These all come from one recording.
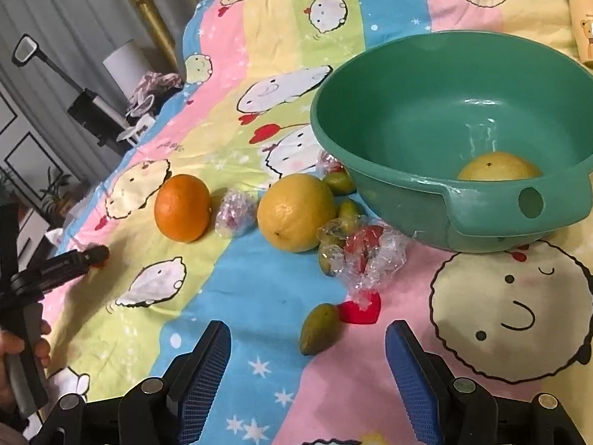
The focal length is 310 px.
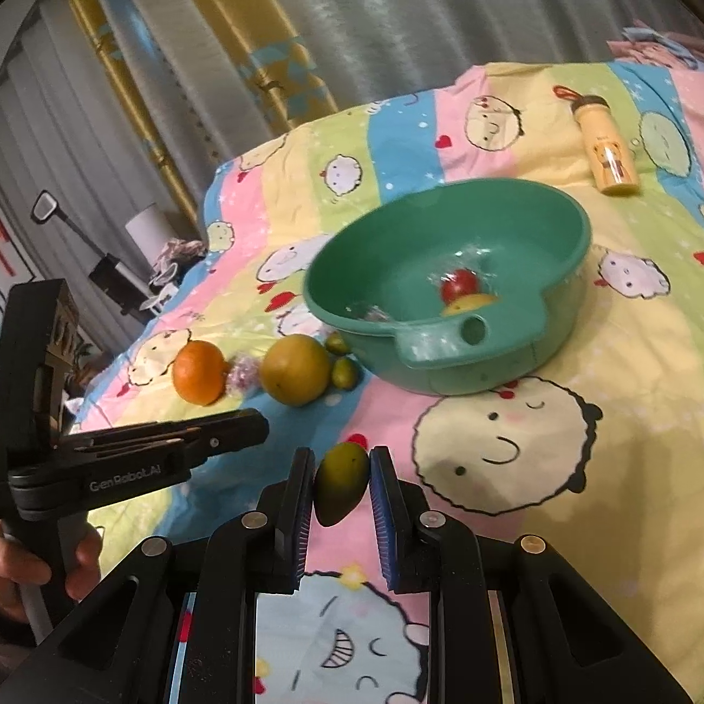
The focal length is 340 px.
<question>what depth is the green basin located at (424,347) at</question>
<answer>14.0 cm</answer>
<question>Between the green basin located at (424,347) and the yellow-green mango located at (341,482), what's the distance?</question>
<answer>6.8 cm</answer>
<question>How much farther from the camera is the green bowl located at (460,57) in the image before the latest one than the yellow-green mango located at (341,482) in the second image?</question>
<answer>10.3 cm</answer>
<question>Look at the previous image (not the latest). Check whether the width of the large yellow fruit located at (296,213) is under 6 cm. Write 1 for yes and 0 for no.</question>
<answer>1</answer>
